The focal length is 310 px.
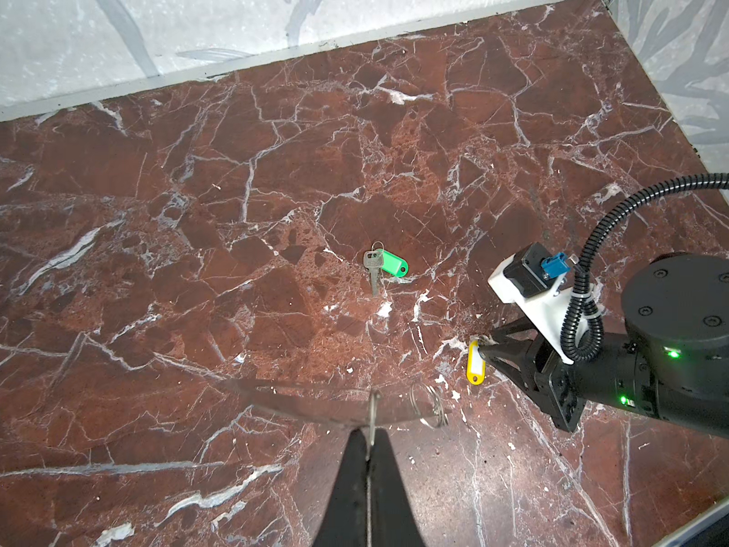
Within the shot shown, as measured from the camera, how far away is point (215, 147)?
407 millimetres

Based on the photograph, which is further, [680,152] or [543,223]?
[680,152]

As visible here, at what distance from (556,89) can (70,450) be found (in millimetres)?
766

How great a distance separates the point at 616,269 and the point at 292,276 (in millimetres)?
438

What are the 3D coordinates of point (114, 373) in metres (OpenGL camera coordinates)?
(-0.269, -0.100, -0.335)

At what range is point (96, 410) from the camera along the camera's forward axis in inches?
12.82

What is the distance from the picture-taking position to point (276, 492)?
12.68 inches

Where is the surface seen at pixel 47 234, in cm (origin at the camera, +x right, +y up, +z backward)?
(-36.7, 4.3, -36.3)

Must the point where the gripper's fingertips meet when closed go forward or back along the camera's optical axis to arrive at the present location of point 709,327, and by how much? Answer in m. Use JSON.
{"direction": "forward", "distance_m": 0.062}

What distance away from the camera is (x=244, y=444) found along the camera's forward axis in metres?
0.330

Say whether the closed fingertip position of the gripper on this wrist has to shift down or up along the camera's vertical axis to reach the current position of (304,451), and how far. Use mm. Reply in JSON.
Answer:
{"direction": "down", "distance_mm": 128}

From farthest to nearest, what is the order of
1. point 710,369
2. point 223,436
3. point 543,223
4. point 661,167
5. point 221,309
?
point 661,167 > point 543,223 > point 221,309 > point 223,436 > point 710,369

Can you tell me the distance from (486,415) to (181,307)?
37.3 centimetres

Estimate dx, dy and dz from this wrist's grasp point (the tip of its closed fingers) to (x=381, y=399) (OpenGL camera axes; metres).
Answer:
(0.018, -0.084, -0.258)

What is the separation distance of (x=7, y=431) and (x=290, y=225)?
1.124 ft

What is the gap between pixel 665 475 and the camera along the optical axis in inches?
14.14

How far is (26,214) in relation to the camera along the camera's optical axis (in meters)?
0.366

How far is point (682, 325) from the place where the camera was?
16.4 centimetres

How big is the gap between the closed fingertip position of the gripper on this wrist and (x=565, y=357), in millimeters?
226

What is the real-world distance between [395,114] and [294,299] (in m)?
0.287

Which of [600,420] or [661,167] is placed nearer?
[600,420]

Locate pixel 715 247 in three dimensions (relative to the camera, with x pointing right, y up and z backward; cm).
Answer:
(51.8, 3.7, -44.2)

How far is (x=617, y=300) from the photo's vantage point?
40.7 cm

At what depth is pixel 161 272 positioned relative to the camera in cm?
36.3

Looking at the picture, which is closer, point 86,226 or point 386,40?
point 86,226

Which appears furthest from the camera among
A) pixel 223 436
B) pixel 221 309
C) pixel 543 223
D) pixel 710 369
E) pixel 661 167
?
pixel 661 167

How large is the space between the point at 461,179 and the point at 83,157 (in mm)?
488
